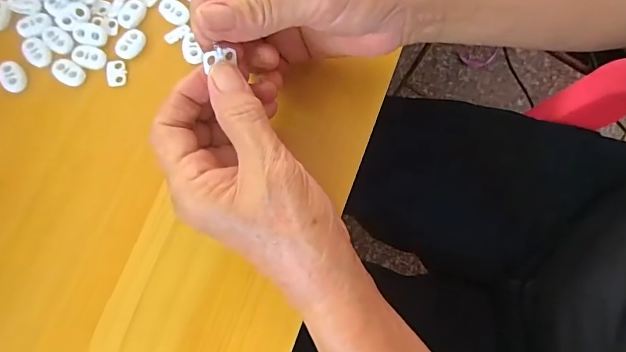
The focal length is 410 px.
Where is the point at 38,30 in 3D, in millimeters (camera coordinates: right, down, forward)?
(-187, -99, 277)

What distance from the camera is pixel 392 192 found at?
42.6 cm

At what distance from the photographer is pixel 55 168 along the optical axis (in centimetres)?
26.1

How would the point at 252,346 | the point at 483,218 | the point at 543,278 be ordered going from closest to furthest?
the point at 252,346, the point at 543,278, the point at 483,218

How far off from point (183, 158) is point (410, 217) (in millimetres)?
279

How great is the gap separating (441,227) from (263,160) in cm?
27.4

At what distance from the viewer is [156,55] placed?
283 mm

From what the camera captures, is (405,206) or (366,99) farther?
(405,206)

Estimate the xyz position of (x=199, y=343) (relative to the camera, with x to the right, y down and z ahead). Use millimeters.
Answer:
(-68, 101, 245)

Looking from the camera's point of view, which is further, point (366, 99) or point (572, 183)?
point (572, 183)

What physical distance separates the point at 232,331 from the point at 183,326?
30 millimetres

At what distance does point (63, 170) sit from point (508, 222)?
1.228 ft

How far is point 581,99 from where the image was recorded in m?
0.398

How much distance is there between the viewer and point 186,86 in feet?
0.679

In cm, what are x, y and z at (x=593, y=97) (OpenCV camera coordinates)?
(26.3, -7.3, 38.2)

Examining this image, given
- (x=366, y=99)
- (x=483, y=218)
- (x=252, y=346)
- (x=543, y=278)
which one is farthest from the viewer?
(x=483, y=218)

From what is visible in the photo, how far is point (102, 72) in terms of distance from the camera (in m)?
0.275

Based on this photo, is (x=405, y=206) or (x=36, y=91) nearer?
(x=36, y=91)

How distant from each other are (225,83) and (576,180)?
337 mm

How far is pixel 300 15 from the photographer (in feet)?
0.678

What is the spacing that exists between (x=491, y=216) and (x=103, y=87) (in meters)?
0.353

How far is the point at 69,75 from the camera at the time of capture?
0.886 feet

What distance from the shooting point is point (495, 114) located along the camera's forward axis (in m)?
0.451
